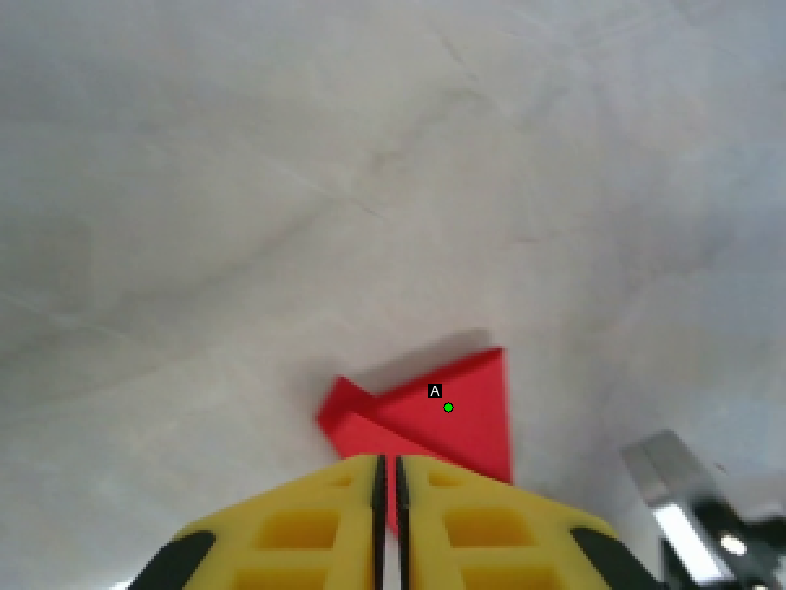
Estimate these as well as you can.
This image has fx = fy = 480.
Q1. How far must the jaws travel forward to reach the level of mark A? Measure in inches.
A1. 2.8 inches

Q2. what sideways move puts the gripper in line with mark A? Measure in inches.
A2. Right by 0.9 inches

